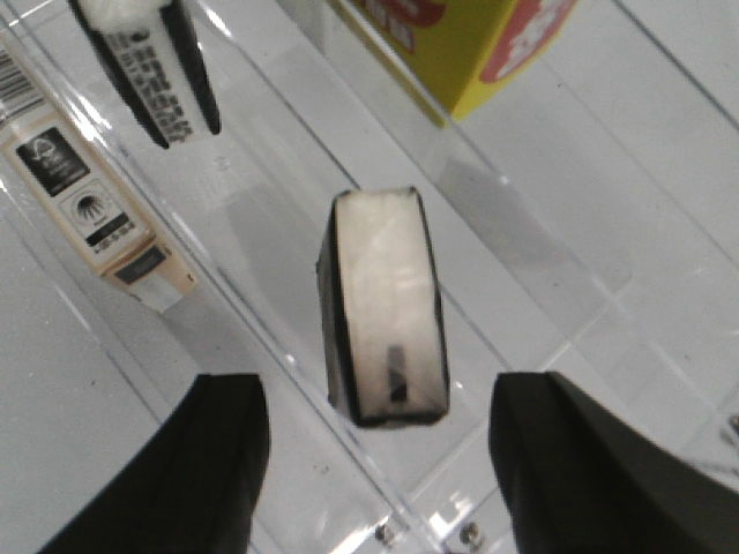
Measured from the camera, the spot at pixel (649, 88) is 33.9 centimetres away.
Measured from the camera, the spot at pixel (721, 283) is 31.5 centimetres away.
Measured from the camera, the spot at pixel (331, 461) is 26.6 centimetres away.
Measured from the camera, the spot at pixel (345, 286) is 13.2 centimetres away.
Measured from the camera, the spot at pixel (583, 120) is 32.8 centimetres away.
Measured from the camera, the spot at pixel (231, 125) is 29.6 centimetres away.
